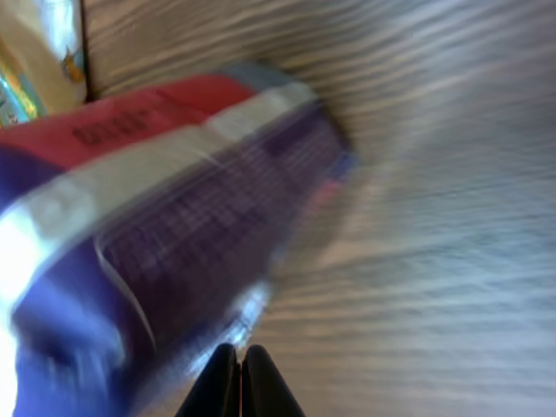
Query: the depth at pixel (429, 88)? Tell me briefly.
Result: Pixel (429, 88) is at a depth of 13.9 cm.
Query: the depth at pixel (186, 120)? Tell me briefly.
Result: Pixel (186, 120) is at a depth of 10.8 cm.
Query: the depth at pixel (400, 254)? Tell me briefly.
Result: Pixel (400, 254) is at a depth of 16.8 cm.
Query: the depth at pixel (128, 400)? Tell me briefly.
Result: Pixel (128, 400) is at a depth of 7.1 cm.
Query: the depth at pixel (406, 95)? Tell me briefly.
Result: Pixel (406, 95) is at a depth of 14.3 cm.
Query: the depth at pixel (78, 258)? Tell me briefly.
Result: Pixel (78, 258) is at a depth of 7.0 cm.
